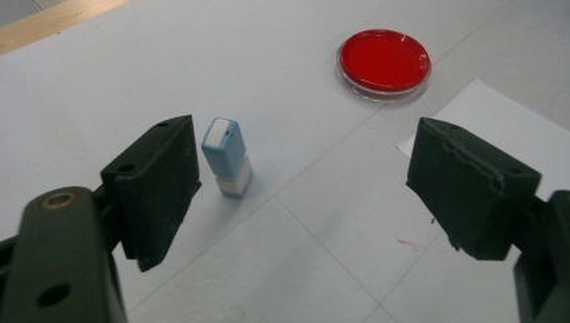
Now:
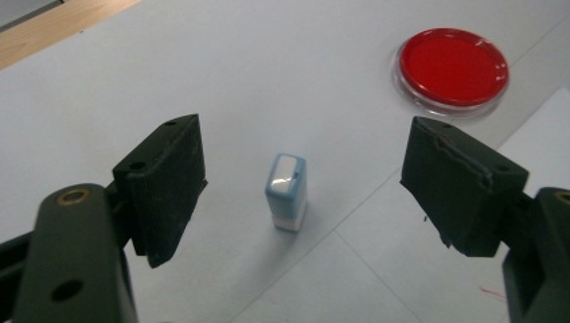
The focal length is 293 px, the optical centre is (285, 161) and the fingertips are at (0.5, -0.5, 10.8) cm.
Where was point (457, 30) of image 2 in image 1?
[385, 30]
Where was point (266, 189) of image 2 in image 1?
[202, 144]
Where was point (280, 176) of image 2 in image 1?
[214, 134]
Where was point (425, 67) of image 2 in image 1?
[361, 62]
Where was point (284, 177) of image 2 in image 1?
[217, 134]
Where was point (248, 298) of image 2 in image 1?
[193, 253]
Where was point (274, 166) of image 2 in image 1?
[210, 126]
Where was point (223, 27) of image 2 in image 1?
[190, 30]
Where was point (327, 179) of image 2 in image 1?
[271, 153]
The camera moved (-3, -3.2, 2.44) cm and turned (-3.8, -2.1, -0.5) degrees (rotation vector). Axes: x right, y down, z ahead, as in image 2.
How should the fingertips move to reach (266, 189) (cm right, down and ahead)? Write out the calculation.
In image 1: (202, 144)
Lens distortion: small
With the camera's turn undone = (202, 144) rotated by (3.8, 2.1, 0.5) degrees = (213, 124)
Shift in y = 124 - 189 = -65 px
Pixels from centre = 124 - 161 = -37 px
Depth = (focal length * move down - pixels from centre * move ahead) / shift = (293 * (-3.2) - (-37) * 2.44) / (-65) = (-937.6 - (-90.28)) / (-65) = -847.32 / (-65) = 13.0 cm
Right of the camera = (x - centre x) * depth / focal length = (266 - 285) * 13.0 / 293 = -0.8 cm
Down from the camera = (y - centre y) * depth / focal length = (189 - 161) * 13.0 / 293 = 1.2 cm
From the fingertips = (right, down, depth) - fingertips = (-0.8, 1.2, 13.0) - (0.5, -0.5, 10.8) = (-1.3, 1.7, 2.2) cm
Between the fingers? no
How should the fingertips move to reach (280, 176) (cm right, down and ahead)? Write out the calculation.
In image 1: (214, 134)
Lens distortion: small
With the camera's turn undone = (214, 134) rotated by (3.8, 2.1, 0.5) degrees = (225, 114)
Shift in y = 114 - 176 = -62 px
Pixels from centre = 114 - 161 = -47 px
Depth = (focal length * move down - pixels from centre * move ahead) / shift = (293 * (-3.2) - (-47) * 2.44) / (-62) = (-937.6 - (-114.68)) / (-62) = -822.92 / (-62) = 13.3 cm
Right of the camera = (x - centre x) * depth / focal length = (280 - 285) * 13.3 / 293 = -0.2 cm
Down from the camera = (y - centre y) * depth / focal length = (176 - 161) * 13.3 / 293 = 0.7 cm
From the fingertips = (right, down, depth) - fingertips = (-0.2, 0.7, 13.3) - (0.5, -0.5, 10.8) = (-0.7, 1.2, 2.5) cm
Between the fingers? no
